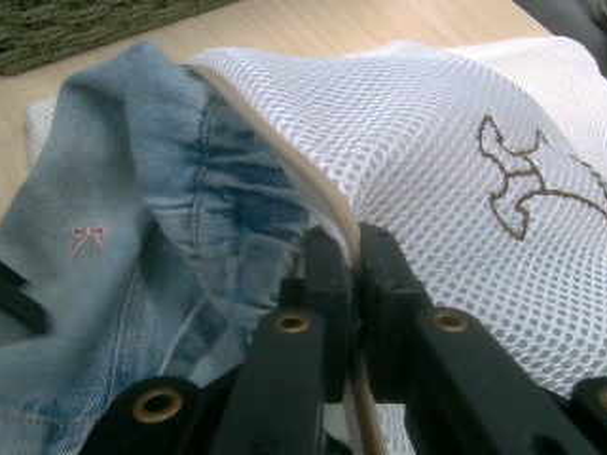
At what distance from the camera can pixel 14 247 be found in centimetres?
20.1

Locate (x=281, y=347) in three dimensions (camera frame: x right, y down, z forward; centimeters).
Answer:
(-0.3, 1.8, 6.3)

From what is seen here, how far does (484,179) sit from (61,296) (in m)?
0.198

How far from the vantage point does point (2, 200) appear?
0.217 meters

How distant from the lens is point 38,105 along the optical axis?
9.77 inches

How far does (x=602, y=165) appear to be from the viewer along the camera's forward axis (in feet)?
1.001

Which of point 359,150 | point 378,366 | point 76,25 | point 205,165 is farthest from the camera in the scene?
point 76,25

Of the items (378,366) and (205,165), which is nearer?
(378,366)

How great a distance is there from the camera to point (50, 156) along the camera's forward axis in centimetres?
21.4

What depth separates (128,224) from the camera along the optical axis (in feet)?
0.679

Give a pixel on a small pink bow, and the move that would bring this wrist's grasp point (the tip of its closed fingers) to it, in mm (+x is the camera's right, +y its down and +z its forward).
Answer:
(86,236), offset (-118, -2, 93)

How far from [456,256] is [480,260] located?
0.039 feet

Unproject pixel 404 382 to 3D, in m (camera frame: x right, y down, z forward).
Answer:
(0.019, 0.028, 0.075)

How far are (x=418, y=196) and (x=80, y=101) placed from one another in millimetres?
181

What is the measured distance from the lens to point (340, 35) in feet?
1.075

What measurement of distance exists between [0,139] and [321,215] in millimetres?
222

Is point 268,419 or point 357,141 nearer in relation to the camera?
point 268,419

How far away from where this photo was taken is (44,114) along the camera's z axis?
0.805 feet
